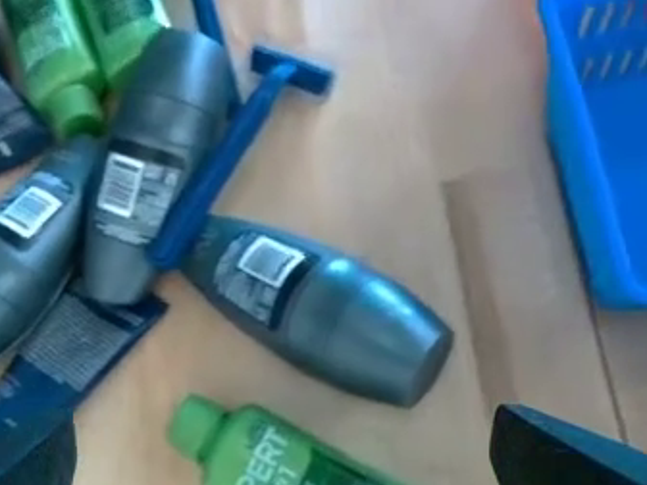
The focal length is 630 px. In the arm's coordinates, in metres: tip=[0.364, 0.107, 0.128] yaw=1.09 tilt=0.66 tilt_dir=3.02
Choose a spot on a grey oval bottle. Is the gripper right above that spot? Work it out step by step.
Grey oval bottle: at (168, 124)
Going straight down, the gripper lands at: (358, 470)
Offset right in the image ≈ -0.065 m
Offset up in the image ≈ 0.132 m
Image right, in the arm's axes = (cos(yaw), sin(yaw)) = (cos(1.09), sin(1.09)) = (0.462, 0.887)
Image up, in the arm's axes = (-sin(yaw), cos(yaw)) = (-0.887, 0.462)
Move = offset right × image right + offset up × image up = -0.065 × (0.462, 0.887) + 0.132 × (-0.887, 0.462) = (-0.147, 0.003) m
Goal = tip + move = (0.364, 0.107) + (-0.147, 0.003) = (0.217, 0.110) m
Length of the move = √((-0.147)² + 0.003²) = 0.147 m
Lined up (within 0.02 m)? 0.147 ≥ 0.02, so no
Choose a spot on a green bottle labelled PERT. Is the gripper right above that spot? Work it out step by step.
Green bottle labelled PERT: at (120, 39)
Going straight down, the gripper lands at: (358, 470)
Offset right in the image ≈ -0.093 m
Offset up in the image ≈ 0.184 m
Image right, in the arm's axes = (cos(yaw), sin(yaw)) = (cos(1.09), sin(1.09)) = (0.462, 0.887)
Image up, in the arm's axes = (-sin(yaw), cos(yaw)) = (-0.887, 0.462)
Move = offset right × image right + offset up × image up = -0.093 × (0.462, 0.887) + 0.184 × (-0.887, 0.462) = (-0.206, 0.003) m
Goal = tip + move = (0.364, 0.107) + (-0.206, 0.003) = (0.158, 0.110) m
Length of the move = √((-0.206)² + 0.003²) = 0.206 m
Lined up (within 0.02 m)? 0.206 ≥ 0.02, so no
